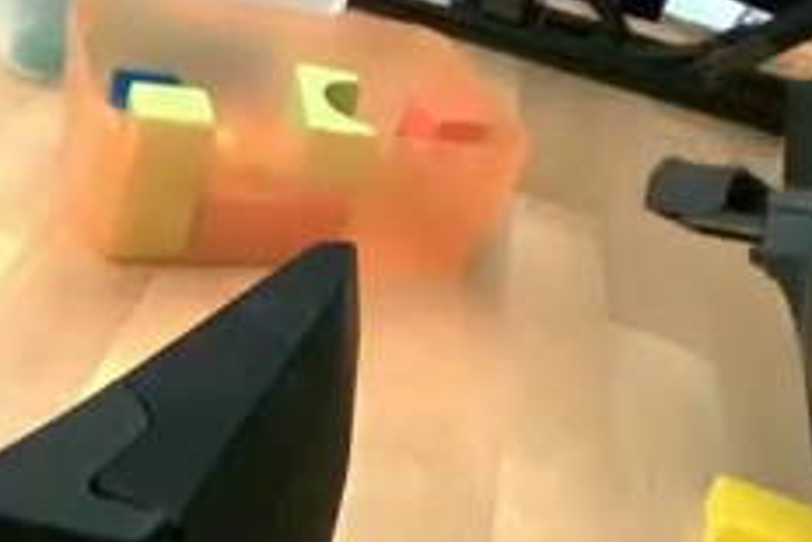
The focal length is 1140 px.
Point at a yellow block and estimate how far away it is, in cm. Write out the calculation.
Location: (173, 113)
Opposite edges: (152, 256), (176, 87)
Size in pixels = √((176 − 152)² + (256 − 87)²) = 171 px
Real size ≈ 6.7 cm
Distance = focal length × real size ÷ size in pixels = 1140 × 6.7 ÷ 171 = 44.7 cm
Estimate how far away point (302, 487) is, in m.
0.083
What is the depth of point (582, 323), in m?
0.496
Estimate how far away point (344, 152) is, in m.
0.453
